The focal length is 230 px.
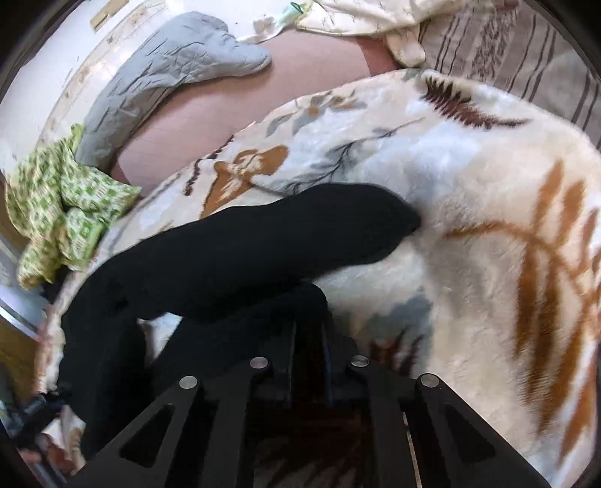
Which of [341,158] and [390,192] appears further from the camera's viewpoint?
[341,158]

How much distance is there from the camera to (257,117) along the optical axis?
391mm

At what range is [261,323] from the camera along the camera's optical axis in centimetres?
12.6

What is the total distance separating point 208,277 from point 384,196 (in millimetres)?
112

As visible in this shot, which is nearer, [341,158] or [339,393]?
[339,393]

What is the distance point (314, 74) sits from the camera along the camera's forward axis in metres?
0.342

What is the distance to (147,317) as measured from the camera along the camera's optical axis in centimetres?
17.4

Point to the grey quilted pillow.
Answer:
[169,71]

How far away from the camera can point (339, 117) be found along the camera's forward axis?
0.861 feet

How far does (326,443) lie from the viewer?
7.6 centimetres

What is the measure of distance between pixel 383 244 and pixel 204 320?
0.125 metres

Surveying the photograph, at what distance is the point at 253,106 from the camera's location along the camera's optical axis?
0.376m

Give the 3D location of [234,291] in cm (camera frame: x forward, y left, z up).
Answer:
(13.2, 4.3, -2.0)

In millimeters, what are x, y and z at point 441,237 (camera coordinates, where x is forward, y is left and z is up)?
(96, -64, 10)

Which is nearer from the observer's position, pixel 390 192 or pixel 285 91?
pixel 390 192

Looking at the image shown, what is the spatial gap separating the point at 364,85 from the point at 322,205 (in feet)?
1.141

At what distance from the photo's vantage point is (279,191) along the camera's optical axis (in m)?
0.208

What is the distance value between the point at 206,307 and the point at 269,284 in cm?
4.8
